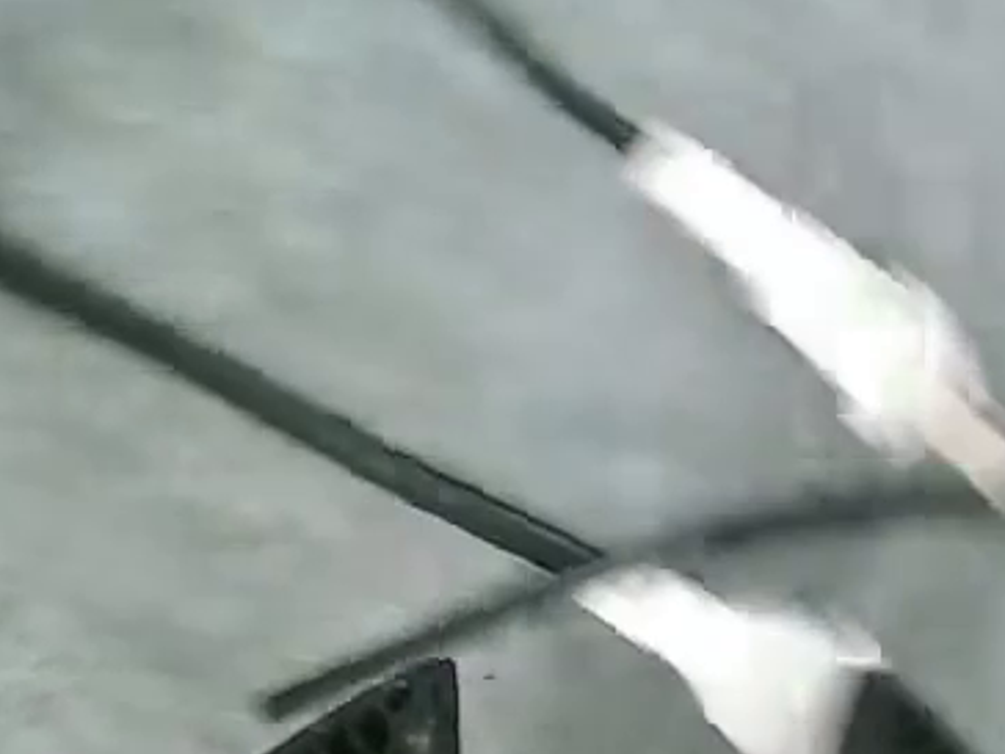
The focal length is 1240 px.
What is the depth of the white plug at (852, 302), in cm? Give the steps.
Real size ≈ 1.4 cm
Edges: (798, 352), (886, 272)
Apparent size = √((886 - 798)² + (352 - 272)²) = 119 px
Depth = focal length · real size / apparent size = 1240 · 1.4 / 119 = 14.6 cm
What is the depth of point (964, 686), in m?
0.179
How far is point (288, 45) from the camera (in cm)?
13.4
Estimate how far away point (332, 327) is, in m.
0.147
